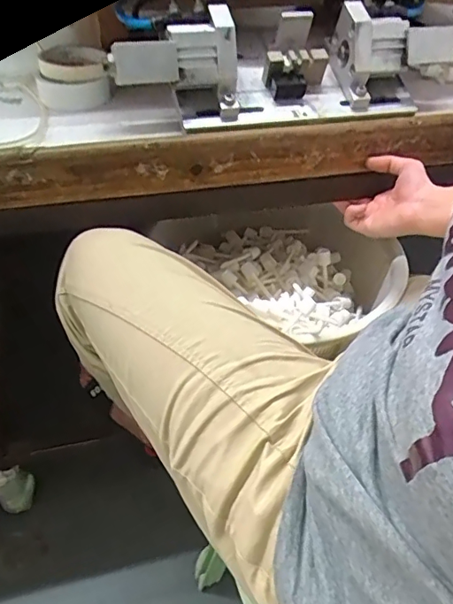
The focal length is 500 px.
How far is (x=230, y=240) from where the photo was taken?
86.2 centimetres

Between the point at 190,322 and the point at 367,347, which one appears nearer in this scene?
the point at 367,347

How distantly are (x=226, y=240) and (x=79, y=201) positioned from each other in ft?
1.082

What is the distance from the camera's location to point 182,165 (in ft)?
1.841

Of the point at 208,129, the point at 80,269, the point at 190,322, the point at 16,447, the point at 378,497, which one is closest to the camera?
the point at 378,497

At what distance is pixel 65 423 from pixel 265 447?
2.106ft

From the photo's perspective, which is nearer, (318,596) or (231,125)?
(318,596)

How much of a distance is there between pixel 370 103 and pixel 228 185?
0.623 feet

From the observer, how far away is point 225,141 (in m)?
0.562

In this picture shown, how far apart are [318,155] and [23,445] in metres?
0.678

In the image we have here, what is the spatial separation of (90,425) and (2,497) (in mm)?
227

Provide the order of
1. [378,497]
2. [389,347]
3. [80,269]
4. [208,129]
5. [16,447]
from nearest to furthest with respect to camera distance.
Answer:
[378,497] < [389,347] < [80,269] < [208,129] < [16,447]

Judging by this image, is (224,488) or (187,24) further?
(187,24)

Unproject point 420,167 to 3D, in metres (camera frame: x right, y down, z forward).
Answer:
(0.218, -0.151, 0.576)

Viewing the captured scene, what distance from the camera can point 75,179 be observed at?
0.550m

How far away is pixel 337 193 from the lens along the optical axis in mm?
641

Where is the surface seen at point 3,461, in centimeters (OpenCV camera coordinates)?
(-38.3, 27.4, 85.6)

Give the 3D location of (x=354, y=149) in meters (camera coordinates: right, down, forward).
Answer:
(0.151, -0.180, 0.604)

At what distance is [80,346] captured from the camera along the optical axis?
56.0 centimetres

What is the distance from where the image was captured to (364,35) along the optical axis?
566mm

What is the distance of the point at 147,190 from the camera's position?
1.889ft

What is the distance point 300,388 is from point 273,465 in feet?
0.224

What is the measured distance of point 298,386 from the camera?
39.1 centimetres
